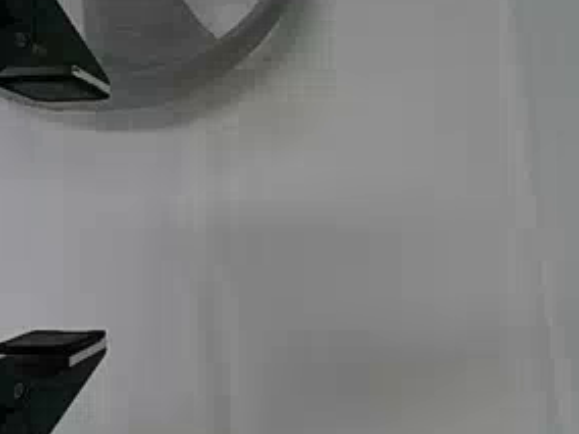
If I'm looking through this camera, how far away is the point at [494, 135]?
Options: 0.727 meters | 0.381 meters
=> 0.381 meters
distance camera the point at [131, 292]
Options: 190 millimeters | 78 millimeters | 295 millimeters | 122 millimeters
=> 295 millimeters
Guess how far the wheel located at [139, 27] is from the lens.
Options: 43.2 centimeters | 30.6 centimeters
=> 30.6 centimeters
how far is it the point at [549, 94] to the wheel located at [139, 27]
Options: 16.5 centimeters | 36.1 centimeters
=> 36.1 centimeters
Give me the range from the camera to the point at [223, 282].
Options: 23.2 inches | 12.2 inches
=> 12.2 inches
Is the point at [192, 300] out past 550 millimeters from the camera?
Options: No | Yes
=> No
